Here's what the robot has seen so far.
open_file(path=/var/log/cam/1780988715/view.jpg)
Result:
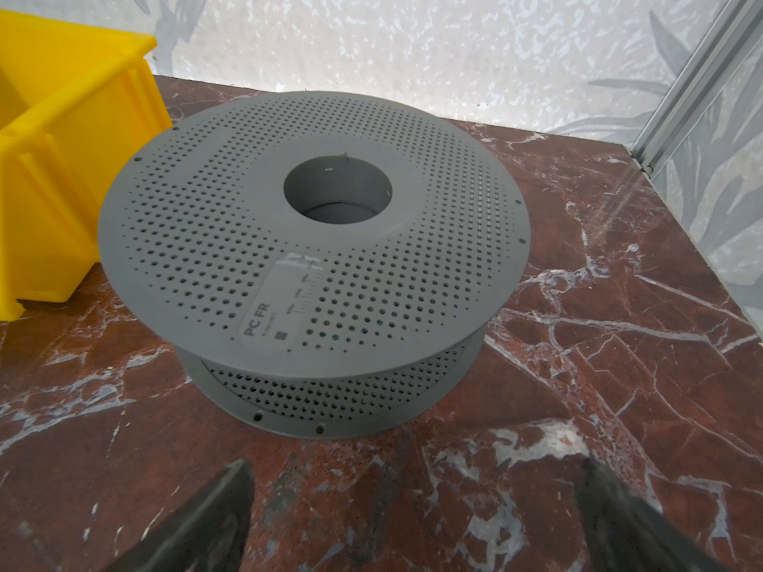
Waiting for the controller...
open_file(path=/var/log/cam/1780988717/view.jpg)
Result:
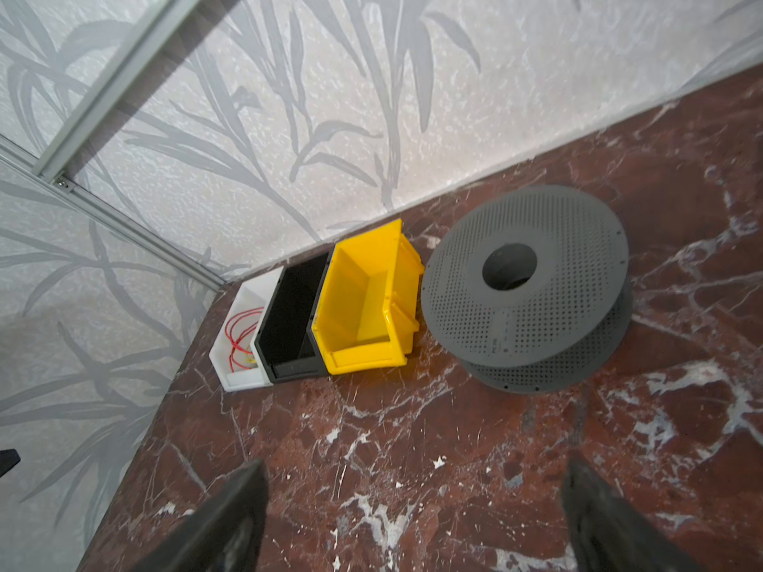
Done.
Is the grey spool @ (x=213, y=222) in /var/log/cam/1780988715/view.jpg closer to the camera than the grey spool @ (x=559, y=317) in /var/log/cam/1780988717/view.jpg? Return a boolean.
True
